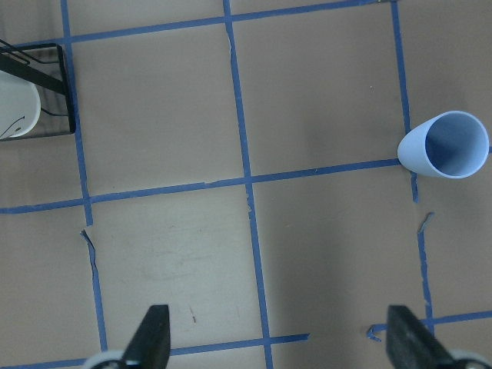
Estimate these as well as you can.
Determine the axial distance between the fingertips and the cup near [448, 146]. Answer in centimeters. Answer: 33.9 centimeters
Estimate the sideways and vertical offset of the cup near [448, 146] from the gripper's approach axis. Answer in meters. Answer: 0.259 meters to the right and 0.074 meters up
